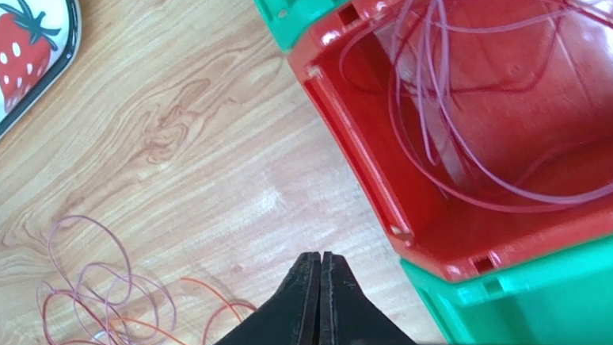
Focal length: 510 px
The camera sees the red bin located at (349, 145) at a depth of 10.1 inches.
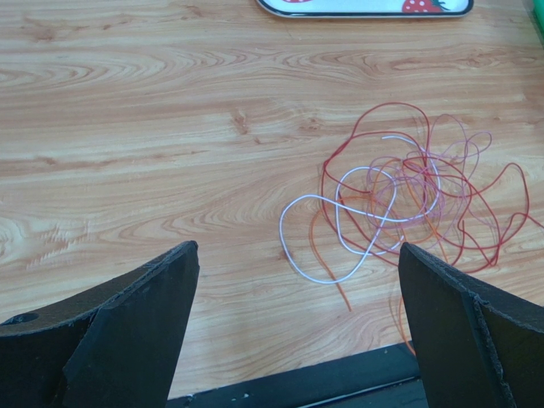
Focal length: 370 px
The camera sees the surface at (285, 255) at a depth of 15.9 inches.
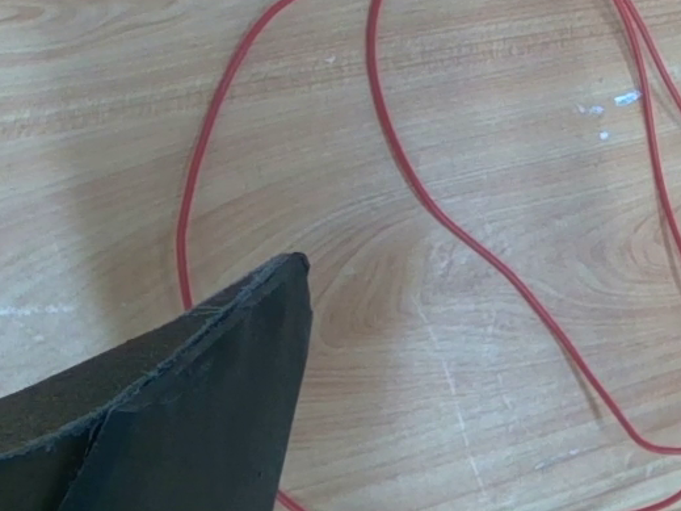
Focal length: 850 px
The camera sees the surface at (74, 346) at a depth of 8.2 inches.
